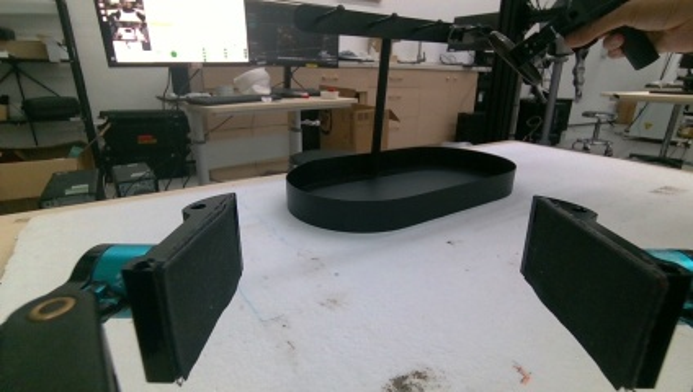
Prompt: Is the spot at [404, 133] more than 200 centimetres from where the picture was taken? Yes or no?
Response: yes

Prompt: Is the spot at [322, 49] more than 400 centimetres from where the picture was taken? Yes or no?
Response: no

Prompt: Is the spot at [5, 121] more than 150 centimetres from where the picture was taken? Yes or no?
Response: yes

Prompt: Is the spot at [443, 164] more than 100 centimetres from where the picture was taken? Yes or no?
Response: no

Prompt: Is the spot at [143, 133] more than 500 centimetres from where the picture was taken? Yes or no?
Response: no

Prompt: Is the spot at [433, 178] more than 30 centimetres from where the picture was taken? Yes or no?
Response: yes

